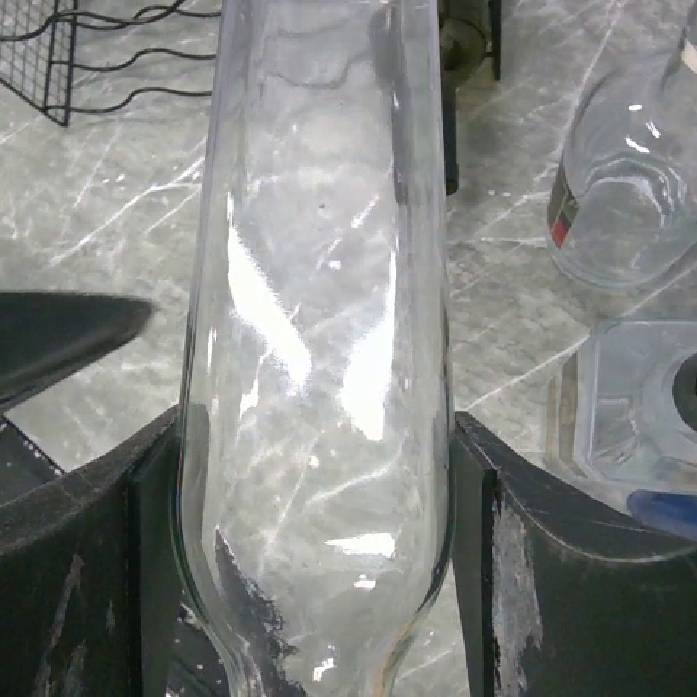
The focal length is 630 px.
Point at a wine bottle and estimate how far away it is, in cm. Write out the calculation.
Position in the image: (318, 365)
Opposite edges: (188, 348), (446, 348)
Size in pixels = 446 - 188 = 258 px
Physical size ~ 5.2 cm
Distance from the camera = focal length * physical size / size in pixels = 630 * 5.2 / 258 = 12.7 cm
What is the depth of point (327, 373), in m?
0.120
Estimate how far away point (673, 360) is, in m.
0.220
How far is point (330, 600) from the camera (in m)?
0.112
